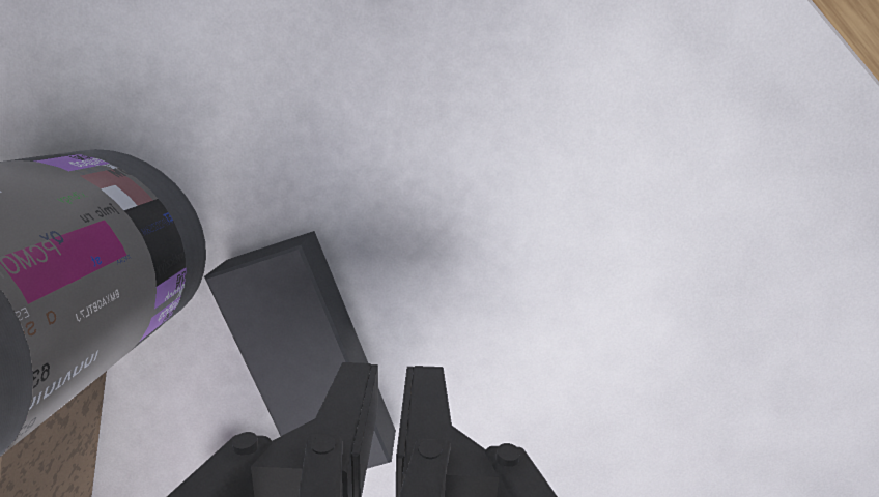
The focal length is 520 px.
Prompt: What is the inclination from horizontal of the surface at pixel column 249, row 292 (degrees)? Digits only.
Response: 0

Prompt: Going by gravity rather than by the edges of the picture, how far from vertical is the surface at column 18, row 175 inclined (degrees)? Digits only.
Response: 0

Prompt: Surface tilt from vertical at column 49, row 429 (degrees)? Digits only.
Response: 0

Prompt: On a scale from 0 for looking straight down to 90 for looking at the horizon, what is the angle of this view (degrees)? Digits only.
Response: 16

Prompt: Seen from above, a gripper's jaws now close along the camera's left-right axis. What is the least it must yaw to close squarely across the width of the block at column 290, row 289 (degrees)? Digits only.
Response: 19

